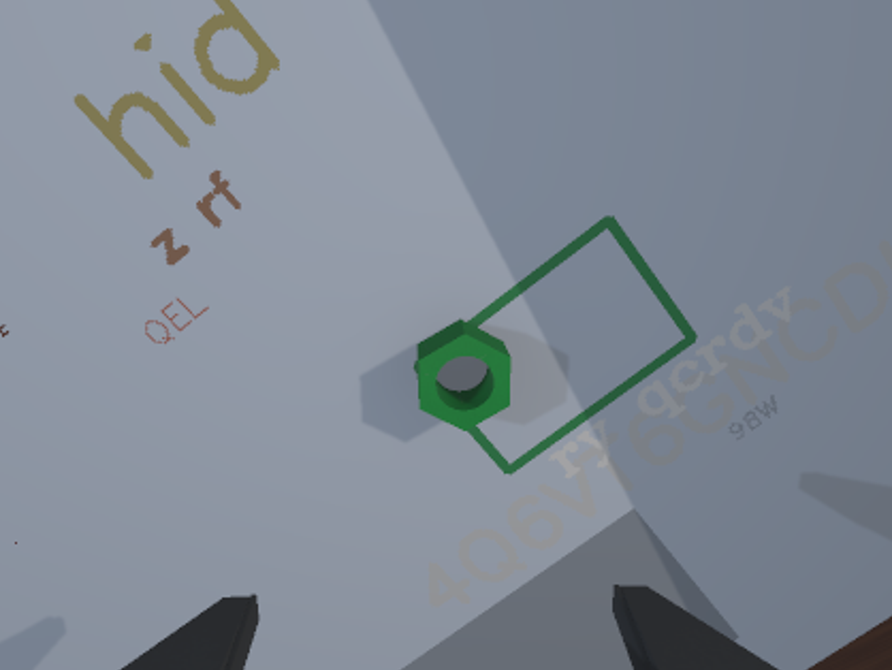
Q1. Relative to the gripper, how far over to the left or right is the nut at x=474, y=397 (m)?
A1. right by 0.013

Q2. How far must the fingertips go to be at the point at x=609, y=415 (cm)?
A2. 12.0

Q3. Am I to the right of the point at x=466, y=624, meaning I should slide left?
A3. no

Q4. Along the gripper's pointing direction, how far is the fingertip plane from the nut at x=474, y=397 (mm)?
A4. 95

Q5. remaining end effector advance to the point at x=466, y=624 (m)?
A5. 0.101

